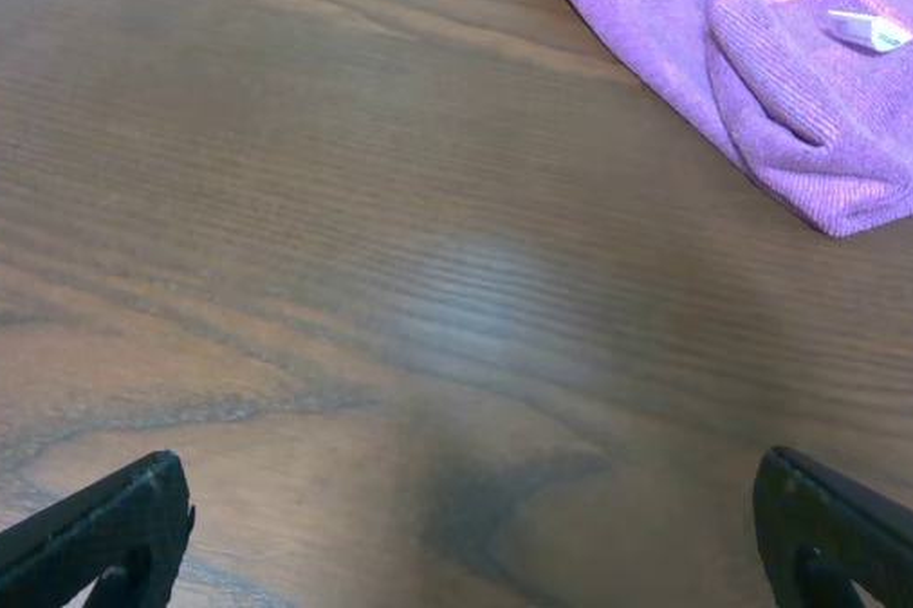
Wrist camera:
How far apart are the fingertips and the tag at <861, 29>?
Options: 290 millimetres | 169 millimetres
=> 290 millimetres
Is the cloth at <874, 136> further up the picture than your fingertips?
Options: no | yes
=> yes
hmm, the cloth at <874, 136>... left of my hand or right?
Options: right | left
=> right
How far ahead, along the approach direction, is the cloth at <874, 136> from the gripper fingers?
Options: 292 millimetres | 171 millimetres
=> 171 millimetres
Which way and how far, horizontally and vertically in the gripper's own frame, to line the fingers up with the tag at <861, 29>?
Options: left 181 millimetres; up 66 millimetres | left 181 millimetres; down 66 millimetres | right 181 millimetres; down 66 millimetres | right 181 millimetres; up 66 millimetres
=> right 181 millimetres; up 66 millimetres
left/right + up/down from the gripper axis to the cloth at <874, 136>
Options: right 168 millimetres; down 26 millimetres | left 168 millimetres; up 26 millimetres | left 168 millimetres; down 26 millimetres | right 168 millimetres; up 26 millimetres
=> right 168 millimetres; up 26 millimetres
